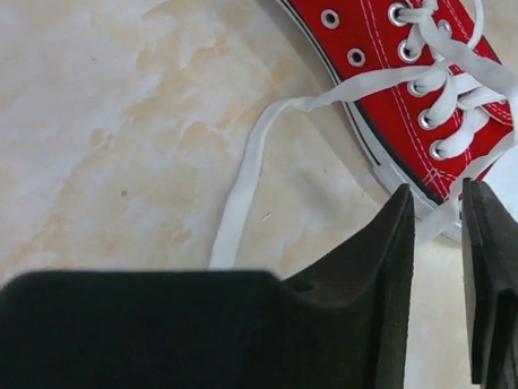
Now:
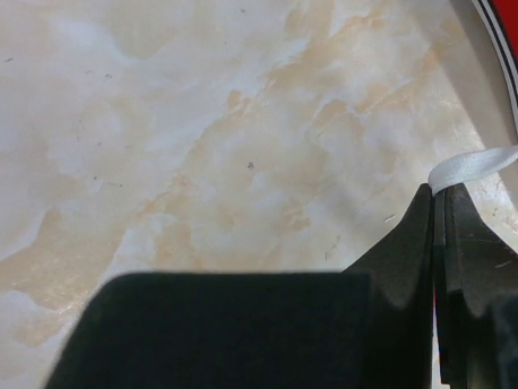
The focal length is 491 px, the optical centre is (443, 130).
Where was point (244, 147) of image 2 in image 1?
[115, 178]
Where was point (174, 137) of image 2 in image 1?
[42, 180]
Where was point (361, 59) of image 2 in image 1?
[214, 83]
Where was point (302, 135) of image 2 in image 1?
[170, 157]
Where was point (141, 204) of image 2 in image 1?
[18, 247]
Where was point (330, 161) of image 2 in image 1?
[201, 176]
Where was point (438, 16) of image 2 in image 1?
[279, 36]
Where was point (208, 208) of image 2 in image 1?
[88, 239]
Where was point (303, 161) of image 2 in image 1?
[175, 180]
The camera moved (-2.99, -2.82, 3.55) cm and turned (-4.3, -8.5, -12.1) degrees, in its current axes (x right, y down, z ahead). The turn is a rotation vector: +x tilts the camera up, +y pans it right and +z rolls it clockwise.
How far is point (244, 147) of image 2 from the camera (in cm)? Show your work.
Same point in image 1: (115, 178)
Lens distortion: small
Without the rotation = (115, 178) rotated by (4.3, 8.5, 12.1) degrees = (212, 82)
Shift in y = 82 - 147 = -65 px
Pixels from centre = 82 - 130 = -48 px
Depth = (focal length × move down - pixels from centre × move ahead) / shift = (491 × (-2.82) - (-48) × 3.55) / (-65) = (-1384.62 - (-170.4)) / (-65) = -1214.22 / (-65) = 18.7 cm
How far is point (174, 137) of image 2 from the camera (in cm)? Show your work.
Same point in image 1: (42, 180)
Lens distortion: too large to triangulate
Depth ≈ 17.7 cm
